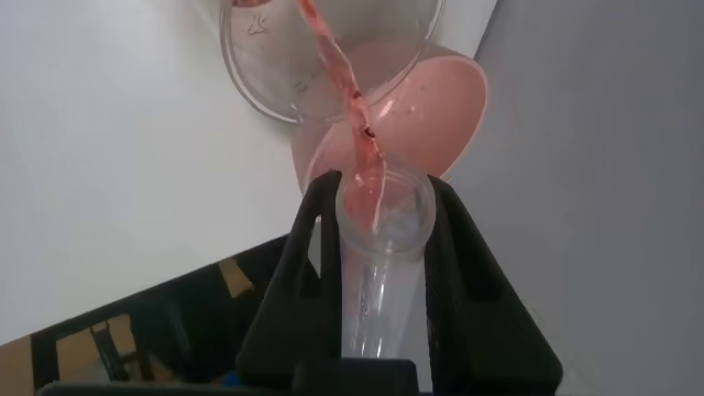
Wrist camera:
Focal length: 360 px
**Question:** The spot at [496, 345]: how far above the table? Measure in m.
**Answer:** 0.201 metres

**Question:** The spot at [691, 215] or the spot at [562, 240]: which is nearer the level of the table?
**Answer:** The spot at [562, 240]

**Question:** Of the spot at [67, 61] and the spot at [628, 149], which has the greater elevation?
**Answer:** The spot at [628, 149]

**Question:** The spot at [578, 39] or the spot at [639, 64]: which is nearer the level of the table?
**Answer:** The spot at [578, 39]

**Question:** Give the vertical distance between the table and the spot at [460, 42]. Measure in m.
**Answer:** 0.000 metres

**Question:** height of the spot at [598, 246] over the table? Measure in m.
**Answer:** 0.189 metres

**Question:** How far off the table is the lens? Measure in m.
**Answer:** 0.200 metres

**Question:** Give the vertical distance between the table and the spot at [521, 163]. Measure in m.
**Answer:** 0.096 metres

